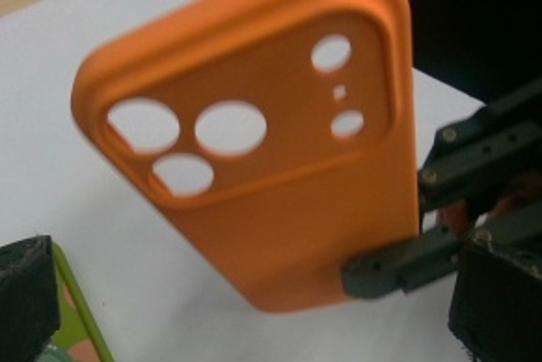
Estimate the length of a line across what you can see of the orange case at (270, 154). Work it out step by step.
Actual size ≈ 7.9 cm
Edges: (113, 161), (414, 148)
Size in the image = √((414 − 113)² + (161 − 148)²) = 301 px
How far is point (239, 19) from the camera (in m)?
0.079
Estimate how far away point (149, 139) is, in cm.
29.7
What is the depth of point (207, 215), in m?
0.123
